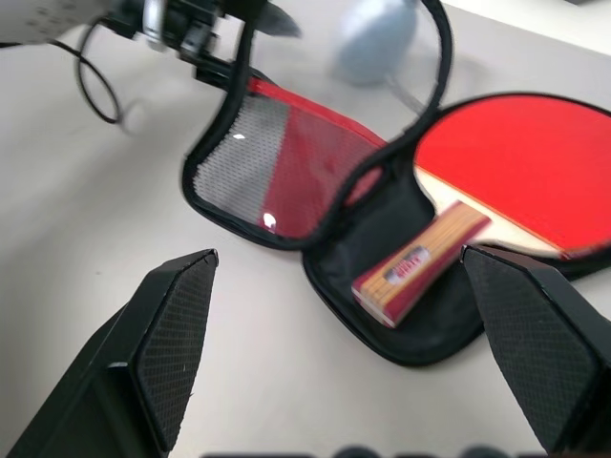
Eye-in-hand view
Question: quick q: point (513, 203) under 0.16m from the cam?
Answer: no

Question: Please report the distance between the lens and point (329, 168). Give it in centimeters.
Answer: about 27.8cm

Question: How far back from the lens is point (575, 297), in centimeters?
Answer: about 7.1cm

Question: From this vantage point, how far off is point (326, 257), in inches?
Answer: about 9.7in

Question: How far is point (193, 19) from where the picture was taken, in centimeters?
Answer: about 27.1cm

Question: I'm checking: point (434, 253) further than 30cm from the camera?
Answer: no

